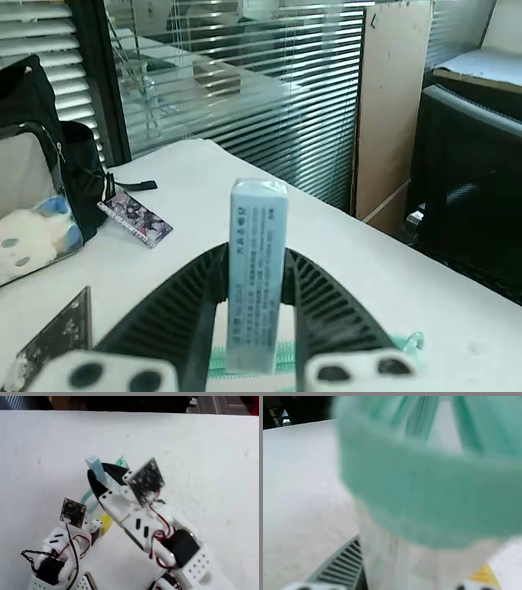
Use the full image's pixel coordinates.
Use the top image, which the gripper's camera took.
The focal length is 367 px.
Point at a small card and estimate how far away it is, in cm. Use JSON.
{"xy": [133, 213], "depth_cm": 57.1}
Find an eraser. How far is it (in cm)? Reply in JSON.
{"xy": [256, 277], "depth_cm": 12.1}
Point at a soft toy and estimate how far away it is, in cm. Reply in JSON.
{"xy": [32, 231], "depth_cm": 46.8}
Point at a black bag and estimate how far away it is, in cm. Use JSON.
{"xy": [48, 147], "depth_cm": 46.1}
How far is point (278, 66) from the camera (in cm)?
103.3
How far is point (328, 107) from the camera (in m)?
1.281
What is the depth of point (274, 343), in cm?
13.2
